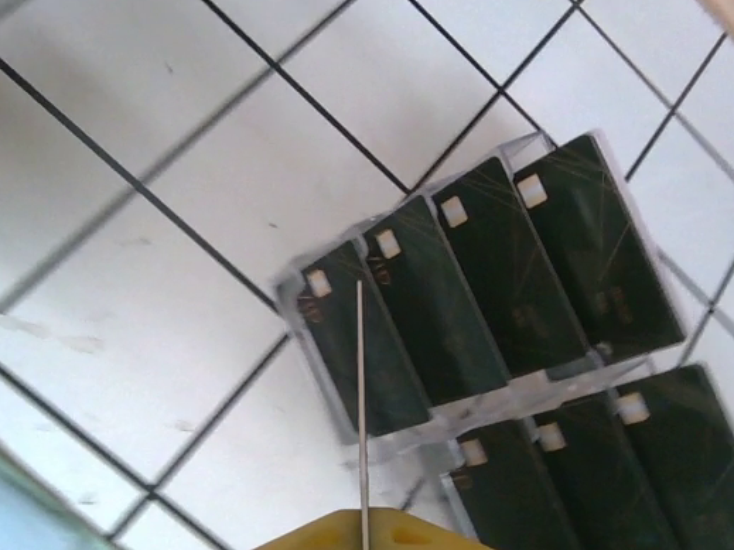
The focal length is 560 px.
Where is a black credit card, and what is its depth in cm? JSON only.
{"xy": [420, 283], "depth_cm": 22.8}
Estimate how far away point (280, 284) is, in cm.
27.7
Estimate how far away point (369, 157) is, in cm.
30.6
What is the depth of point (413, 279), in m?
0.229
